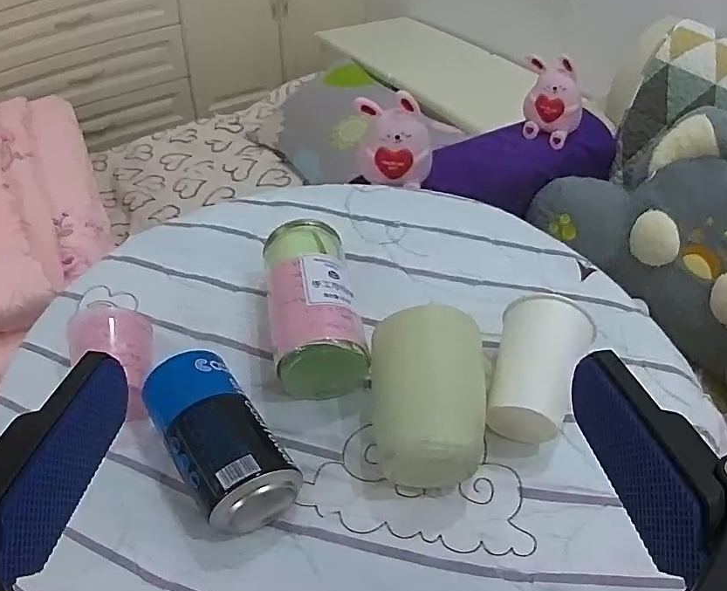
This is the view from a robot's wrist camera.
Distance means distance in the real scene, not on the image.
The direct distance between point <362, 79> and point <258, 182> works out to 41.4 centimetres.
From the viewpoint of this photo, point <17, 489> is 6.8 centimetres away.
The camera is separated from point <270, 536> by 31.0 centimetres.
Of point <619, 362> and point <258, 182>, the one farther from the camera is point <258, 182>.
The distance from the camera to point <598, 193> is 85.8 centimetres.
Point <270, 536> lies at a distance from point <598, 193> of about 78.5 centimetres.
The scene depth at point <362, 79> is 139.2 centimetres.
